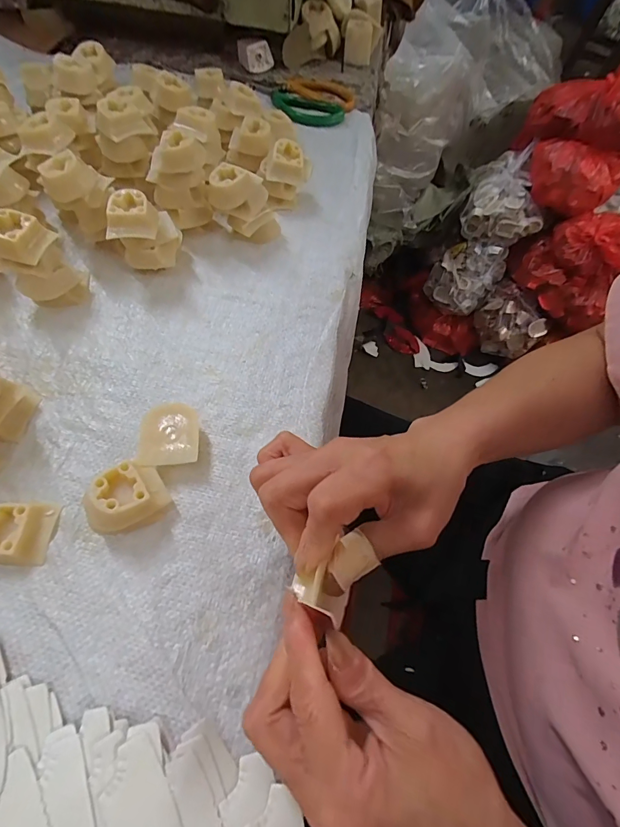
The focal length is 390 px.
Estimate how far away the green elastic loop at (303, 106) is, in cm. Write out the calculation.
Opposite edges: (271, 99), (344, 118)
Physical size ≈ 9.7 cm
Size in the image = √((344 − 271)² + (118 − 99)²) = 75 px
Depth = focal length × physical size ÷ size in the image = 390 × 9.7 ÷ 75 = 50.4 cm
